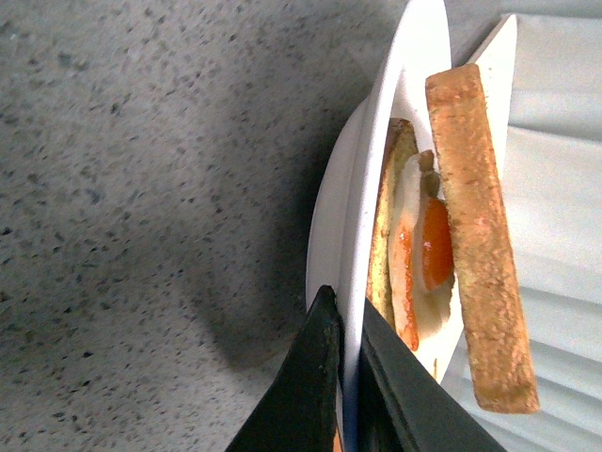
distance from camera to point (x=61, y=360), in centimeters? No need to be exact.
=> About 9 cm.
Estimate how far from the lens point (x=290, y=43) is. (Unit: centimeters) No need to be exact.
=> About 13 cm from the camera.
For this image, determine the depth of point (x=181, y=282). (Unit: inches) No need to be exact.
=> Roughly 5 in.
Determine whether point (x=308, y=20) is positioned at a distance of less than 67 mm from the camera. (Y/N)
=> N
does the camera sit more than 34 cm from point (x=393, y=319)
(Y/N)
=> N
